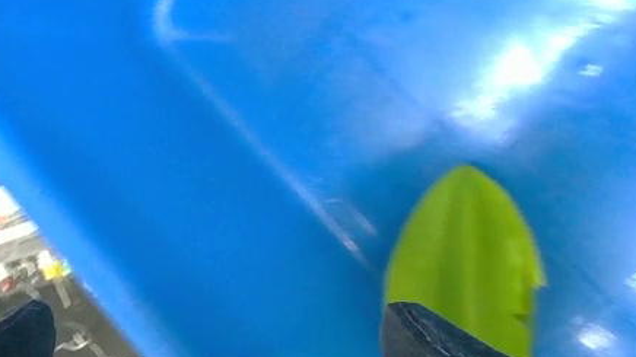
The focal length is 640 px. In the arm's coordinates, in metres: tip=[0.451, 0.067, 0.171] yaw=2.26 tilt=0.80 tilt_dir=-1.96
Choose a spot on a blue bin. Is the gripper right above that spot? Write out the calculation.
Blue bin: pixel (216, 61)
Where the gripper would land: (375, 221)
Gap right in the image: about -0.078 m
Gap up in the image: about 0.072 m
Image right, in the arm's axes = (cos(yaw), sin(yaw)) = (cos(2.26), sin(2.26)) = (-0.636, 0.772)
Image up, in the arm's axes = (-sin(yaw), cos(yaw)) = (-0.772, -0.636)
Move = gap right * image right + gap up * image up = -0.078 * (-0.636, 0.772) + 0.072 * (-0.772, -0.636) = (-0.006, -0.106) m
New position = tip + move = (0.451, 0.067) + (-0.006, -0.106) = (0.445, -0.039) m
Distance to move = sqrt((-0.006)^2 + (-0.106)^2) = 0.106 m
Lined up (within 0.02 m)? 0.106 >= 0.02, so no
